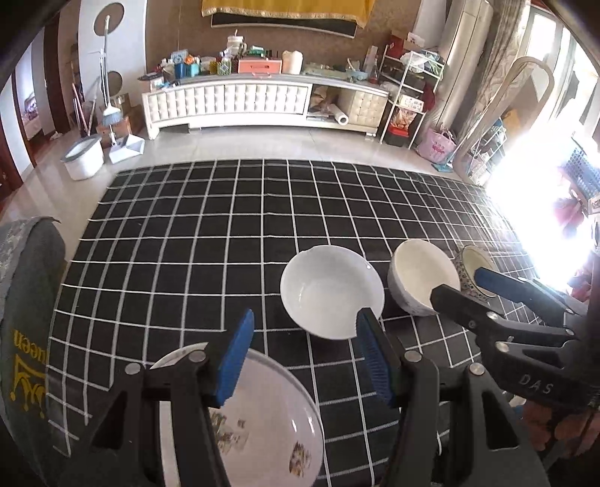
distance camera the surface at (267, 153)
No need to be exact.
Its depth is about 124 centimeters.
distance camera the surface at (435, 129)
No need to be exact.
Its depth is about 146 centimeters.
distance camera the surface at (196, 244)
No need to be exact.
Its depth is about 31 centimeters.
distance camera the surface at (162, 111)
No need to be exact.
Its depth is about 110 centimeters.
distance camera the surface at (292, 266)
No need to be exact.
Its depth is about 25 centimeters.
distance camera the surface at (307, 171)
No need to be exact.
Its depth is about 45 centimeters.
